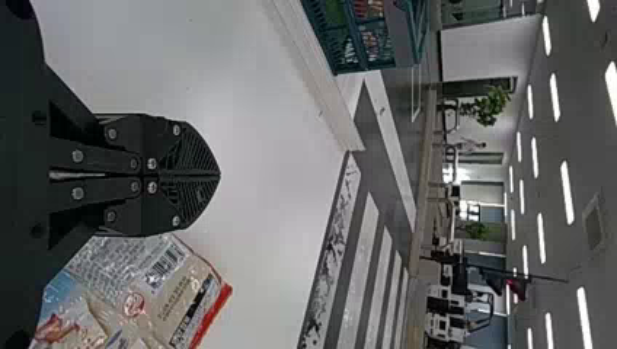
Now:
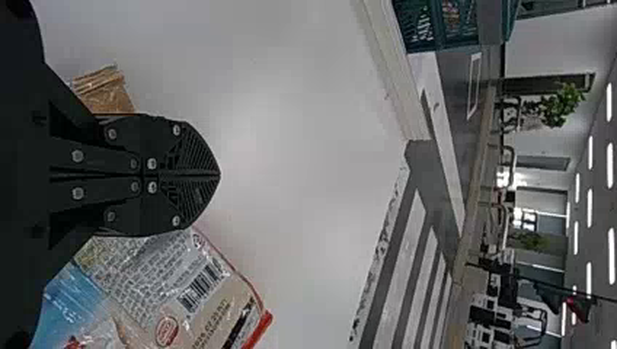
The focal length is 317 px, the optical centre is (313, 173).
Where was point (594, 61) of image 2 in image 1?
[516, 66]
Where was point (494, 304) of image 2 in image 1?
[447, 293]
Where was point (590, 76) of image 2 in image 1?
[513, 79]
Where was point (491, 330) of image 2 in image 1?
[446, 318]
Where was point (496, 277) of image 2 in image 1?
[448, 267]
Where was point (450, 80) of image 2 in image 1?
[393, 86]
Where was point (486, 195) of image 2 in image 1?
[434, 191]
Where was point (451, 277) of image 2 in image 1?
[408, 271]
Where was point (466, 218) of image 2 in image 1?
[417, 215]
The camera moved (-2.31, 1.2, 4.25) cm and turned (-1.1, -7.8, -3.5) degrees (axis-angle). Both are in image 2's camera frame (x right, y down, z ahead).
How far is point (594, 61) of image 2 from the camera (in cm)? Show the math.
In image 1: (516, 66)
Lens distortion: small
Corrected for the turn = (516, 66) rotated by (1.1, 7.8, 3.5) degrees = (592, 63)
Parallax in x = 592 - 594 = -2 px, too small to triangulate
Estimated depth ≈ 792.2 cm
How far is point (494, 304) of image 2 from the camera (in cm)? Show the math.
In image 1: (447, 293)
Lens distortion: small
Corrected for the turn = (447, 293) rotated by (1.1, 7.8, 3.5) degrees = (492, 304)
Parallax in x = 492 - 494 = -2 px, too small to triangulate
Estimated depth ≈ 760.4 cm
